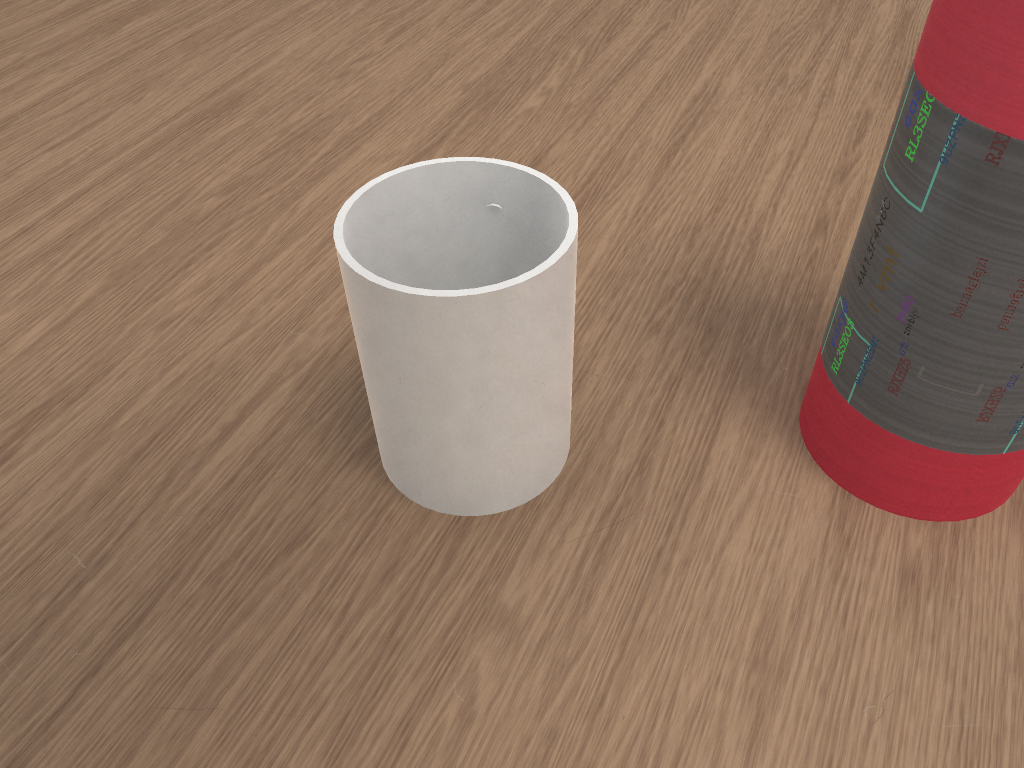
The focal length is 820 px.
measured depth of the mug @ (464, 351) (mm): 262
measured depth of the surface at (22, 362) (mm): 394
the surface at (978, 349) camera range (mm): 258
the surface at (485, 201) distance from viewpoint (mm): 312
